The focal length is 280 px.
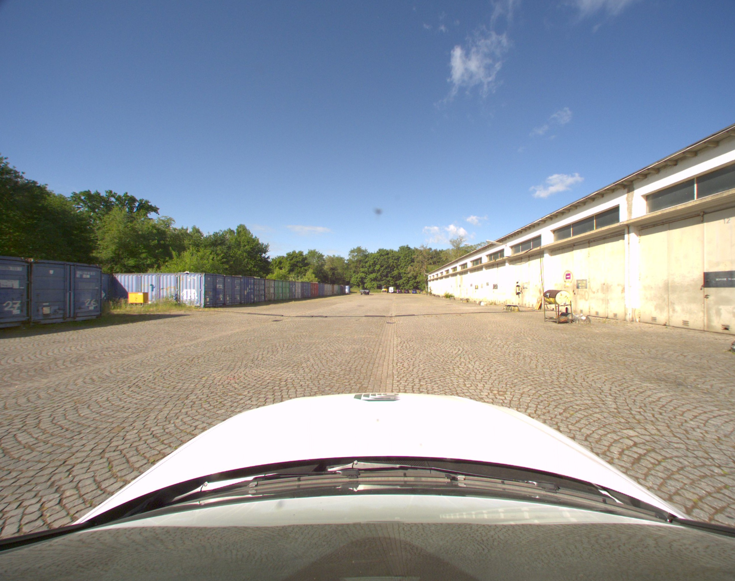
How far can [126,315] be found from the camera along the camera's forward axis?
15.7 metres

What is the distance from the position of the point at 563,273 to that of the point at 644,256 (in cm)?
511

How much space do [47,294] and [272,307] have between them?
13.6 m

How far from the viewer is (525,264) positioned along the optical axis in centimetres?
2000

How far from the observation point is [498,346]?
709 cm

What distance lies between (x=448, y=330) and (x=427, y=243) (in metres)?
71.2

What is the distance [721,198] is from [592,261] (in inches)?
218

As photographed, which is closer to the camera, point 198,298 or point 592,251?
point 592,251

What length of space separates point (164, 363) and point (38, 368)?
7.63ft

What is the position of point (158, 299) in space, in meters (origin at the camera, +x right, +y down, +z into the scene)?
(-15.83, 0.78, 20.32)

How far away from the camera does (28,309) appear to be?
10.4 metres

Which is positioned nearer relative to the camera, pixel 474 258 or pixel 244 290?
pixel 244 290

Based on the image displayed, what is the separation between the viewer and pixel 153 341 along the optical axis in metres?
8.43

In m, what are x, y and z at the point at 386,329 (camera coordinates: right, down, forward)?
(0.58, 1.61, 11.09)

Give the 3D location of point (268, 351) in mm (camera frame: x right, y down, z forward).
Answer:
(-2550, 1521, 6751)

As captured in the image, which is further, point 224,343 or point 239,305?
point 239,305

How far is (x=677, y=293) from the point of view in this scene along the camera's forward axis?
9.18 meters

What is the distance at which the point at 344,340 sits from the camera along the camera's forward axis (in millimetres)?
8381

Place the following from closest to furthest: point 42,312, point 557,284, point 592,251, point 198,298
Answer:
1. point 42,312
2. point 592,251
3. point 557,284
4. point 198,298

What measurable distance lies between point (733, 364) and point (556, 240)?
512 inches

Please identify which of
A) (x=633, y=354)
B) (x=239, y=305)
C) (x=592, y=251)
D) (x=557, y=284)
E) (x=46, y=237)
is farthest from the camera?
(x=46, y=237)

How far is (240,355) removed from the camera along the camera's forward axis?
6.33 m

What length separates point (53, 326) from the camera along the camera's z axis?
1062 cm
